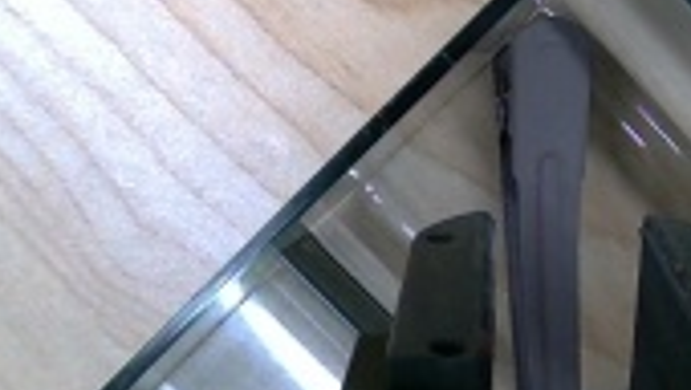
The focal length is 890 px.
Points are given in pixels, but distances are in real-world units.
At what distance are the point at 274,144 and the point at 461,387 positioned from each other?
0.086 metres

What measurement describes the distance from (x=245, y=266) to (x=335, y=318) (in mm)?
18

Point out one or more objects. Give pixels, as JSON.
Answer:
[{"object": "thin dark purple stick", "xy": [542, 278]}]

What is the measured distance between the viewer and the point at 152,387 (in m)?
0.161

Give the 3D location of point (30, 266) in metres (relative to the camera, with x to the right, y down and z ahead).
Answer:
(-0.053, 0.013, 0.162)

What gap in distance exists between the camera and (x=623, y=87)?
14.0 cm

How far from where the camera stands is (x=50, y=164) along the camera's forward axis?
0.523 ft

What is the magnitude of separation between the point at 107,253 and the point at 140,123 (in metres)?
0.023

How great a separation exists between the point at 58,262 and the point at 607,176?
3.73 inches

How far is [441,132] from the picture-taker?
14.6 centimetres

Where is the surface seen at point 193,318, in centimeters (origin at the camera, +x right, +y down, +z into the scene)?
(-2.6, 2.2, 15.8)

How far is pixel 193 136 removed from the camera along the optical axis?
15.4 centimetres

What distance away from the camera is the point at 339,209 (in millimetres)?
151

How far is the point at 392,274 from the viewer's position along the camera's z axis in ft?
0.494

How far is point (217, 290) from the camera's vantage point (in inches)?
6.16
